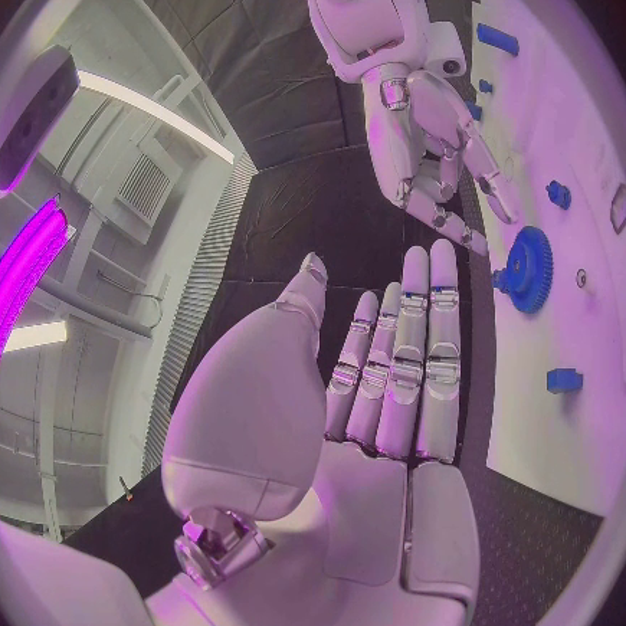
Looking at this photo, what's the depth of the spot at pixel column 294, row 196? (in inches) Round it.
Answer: about 39 inches
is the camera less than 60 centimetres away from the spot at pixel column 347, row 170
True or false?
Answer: false
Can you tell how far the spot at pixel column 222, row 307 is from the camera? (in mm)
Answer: about 996 millimetres
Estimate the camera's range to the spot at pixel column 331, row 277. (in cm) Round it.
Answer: about 79 centimetres
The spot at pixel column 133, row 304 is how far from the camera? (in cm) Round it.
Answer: about 160 centimetres
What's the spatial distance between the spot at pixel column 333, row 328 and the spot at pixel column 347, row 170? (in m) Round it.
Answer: about 0.67 metres
